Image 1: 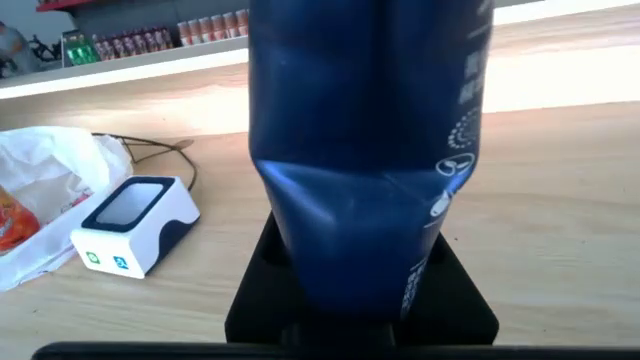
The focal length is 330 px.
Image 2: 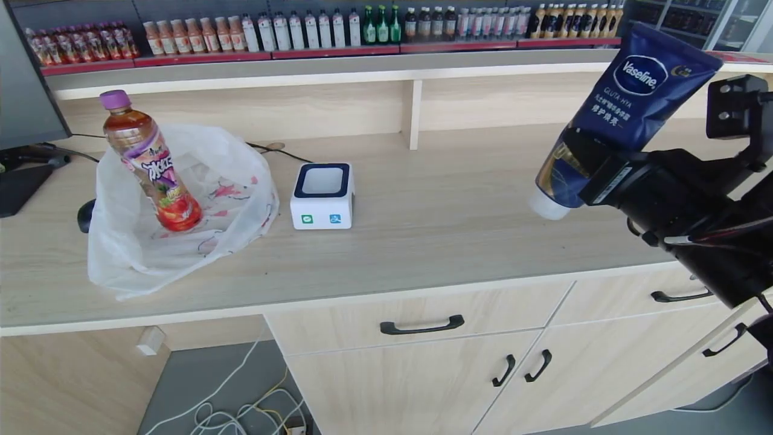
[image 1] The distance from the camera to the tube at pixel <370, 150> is 53mm.
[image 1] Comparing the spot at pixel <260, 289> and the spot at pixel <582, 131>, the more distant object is the spot at pixel <582, 131>.
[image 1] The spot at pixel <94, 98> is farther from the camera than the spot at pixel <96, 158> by 161mm.
